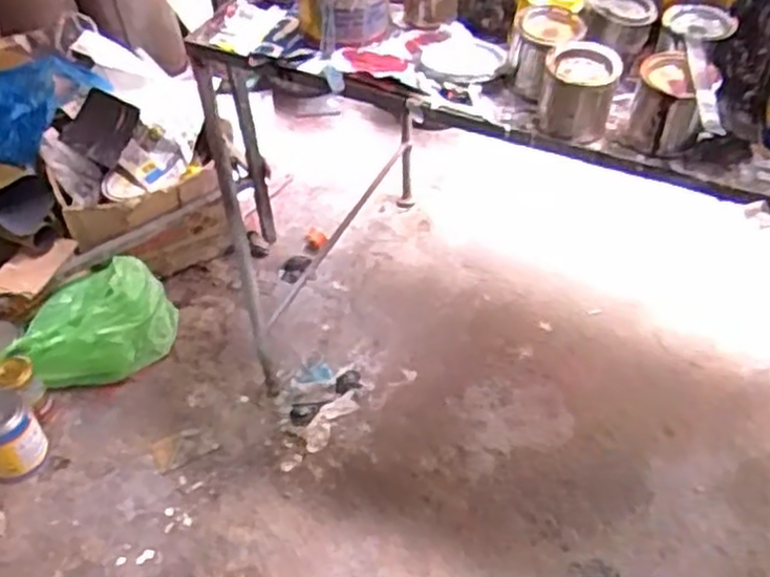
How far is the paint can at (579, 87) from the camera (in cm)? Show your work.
Edge pixels: (592, 43), (563, 143)
Actual size ≈ 10.8 cm
Apparent size = √((592 − 563)² + (143 − 43)²) = 104 px
Focal length ≈ 750 px
Depth = focal length × actual size ÷ apparent size = 750 × 10.8 ÷ 104 = 77.9 cm
